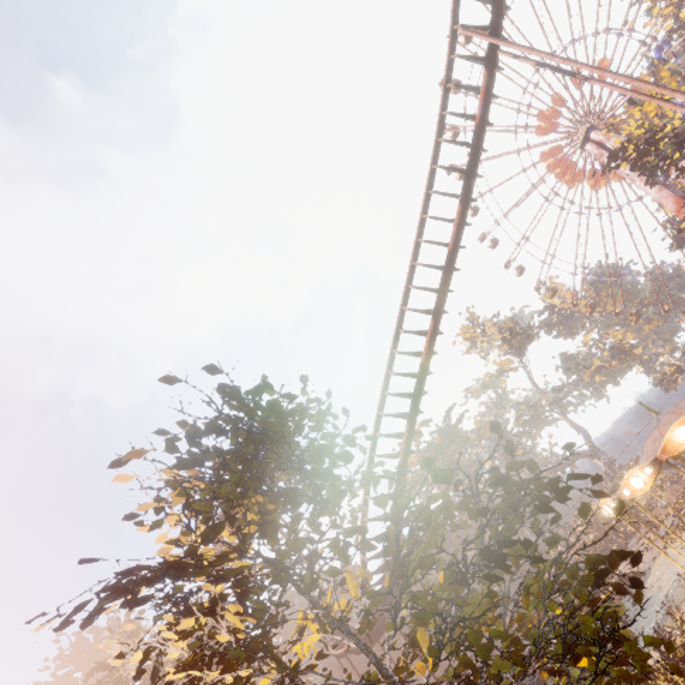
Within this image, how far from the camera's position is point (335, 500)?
4.73 m

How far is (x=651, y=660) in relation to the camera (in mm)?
18122

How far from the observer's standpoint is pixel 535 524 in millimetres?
5152

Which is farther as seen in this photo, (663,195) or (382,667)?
(663,195)

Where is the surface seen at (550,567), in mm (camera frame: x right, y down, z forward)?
(2299, 2487, 4902)

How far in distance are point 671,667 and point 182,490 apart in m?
4.13

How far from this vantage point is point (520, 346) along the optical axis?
68764mm

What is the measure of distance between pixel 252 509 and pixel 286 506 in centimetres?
56

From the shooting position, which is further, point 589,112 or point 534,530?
point 589,112

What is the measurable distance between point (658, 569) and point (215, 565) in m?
34.1

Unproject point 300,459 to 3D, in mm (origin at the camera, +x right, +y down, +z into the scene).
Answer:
(-482, 1363, 5244)

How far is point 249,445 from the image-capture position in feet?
16.4

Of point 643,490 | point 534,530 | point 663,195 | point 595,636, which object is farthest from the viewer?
point 663,195

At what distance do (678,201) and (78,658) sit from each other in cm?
10060

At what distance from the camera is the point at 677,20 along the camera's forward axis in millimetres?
58862

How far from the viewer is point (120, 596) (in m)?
4.15

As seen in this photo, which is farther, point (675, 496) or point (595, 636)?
point (675, 496)

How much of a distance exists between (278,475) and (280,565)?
40.5 inches

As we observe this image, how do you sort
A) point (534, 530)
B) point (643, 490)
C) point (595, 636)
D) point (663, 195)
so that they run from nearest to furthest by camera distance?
point (595, 636), point (534, 530), point (643, 490), point (663, 195)

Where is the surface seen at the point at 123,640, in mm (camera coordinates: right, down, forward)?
(-17551, 24033, 36990)

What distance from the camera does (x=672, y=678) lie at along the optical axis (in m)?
15.1

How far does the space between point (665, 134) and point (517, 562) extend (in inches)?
1328

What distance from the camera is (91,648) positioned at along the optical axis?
6990 cm
